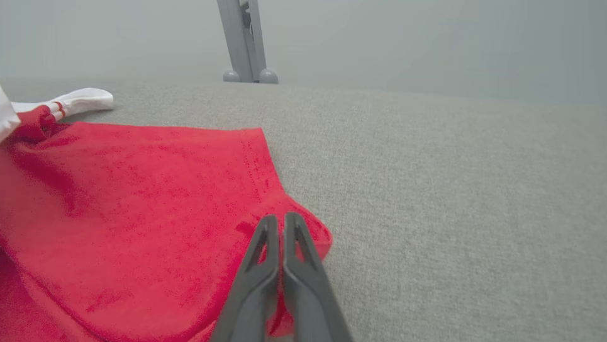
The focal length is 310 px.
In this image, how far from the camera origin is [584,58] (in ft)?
1.561

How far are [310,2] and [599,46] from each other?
1.376 feet

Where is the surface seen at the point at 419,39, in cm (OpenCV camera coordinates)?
(18.1, -20.6, 52.3)

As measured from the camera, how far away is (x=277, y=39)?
1.918 ft

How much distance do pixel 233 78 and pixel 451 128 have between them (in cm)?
49.5

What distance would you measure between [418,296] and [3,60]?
1136mm

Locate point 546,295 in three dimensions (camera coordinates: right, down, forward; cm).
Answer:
(11.7, 6.0, 15.1)

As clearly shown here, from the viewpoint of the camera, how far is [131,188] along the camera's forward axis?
0.205 meters

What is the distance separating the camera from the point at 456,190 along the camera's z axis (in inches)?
7.95

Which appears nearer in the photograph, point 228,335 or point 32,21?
point 228,335

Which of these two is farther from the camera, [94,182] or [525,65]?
[525,65]

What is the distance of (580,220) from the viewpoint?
184 mm

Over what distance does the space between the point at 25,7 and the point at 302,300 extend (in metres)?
0.942

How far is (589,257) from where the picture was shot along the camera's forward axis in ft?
0.546

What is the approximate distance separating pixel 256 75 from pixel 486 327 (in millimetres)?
593

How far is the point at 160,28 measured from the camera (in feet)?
2.015

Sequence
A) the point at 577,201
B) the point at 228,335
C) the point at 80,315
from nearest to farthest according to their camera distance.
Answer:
the point at 228,335 → the point at 80,315 → the point at 577,201

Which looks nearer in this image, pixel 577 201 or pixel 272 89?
pixel 577 201

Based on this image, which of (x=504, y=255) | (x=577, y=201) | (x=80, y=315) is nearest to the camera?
(x=80, y=315)

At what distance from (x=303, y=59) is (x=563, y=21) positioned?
0.382 m

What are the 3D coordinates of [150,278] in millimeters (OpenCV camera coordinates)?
(-82, 57, 157)

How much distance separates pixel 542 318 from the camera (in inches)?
5.64

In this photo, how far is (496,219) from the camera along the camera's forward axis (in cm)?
18.5
